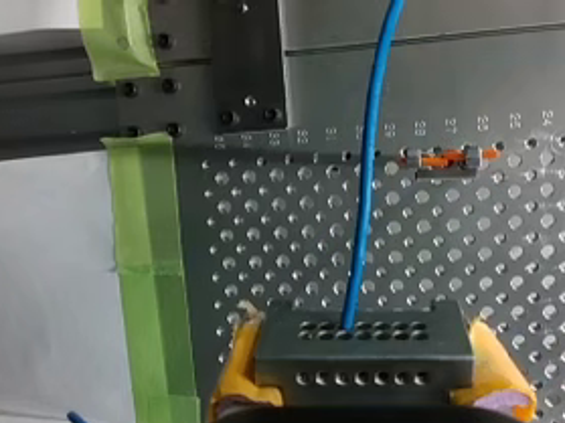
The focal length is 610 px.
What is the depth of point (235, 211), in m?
0.429
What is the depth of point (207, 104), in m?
0.421
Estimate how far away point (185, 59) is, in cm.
42.0
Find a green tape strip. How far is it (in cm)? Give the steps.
Pixel: (124, 65)
Opposite edges: (84, 41), (150, 35)
Apparent size = √((150 - 84)² + (41 - 35)²) = 66 px
Real size ≈ 4.7 cm
Distance from the camera = focal length · real size / apparent size = 610 · 4.7 / 66 = 43.4 cm
